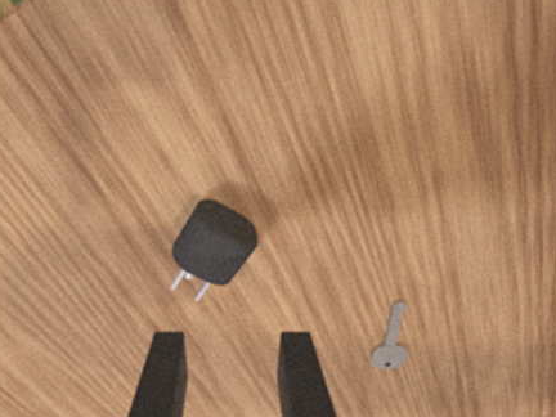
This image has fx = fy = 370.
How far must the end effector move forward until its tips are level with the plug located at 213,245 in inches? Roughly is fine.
approximately 2 in

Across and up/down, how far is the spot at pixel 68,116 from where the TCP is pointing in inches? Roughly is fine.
3 in to the left, 2 in up

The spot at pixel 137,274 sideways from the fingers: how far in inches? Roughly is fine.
2 in to the left

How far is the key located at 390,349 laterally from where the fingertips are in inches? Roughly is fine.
4 in to the right

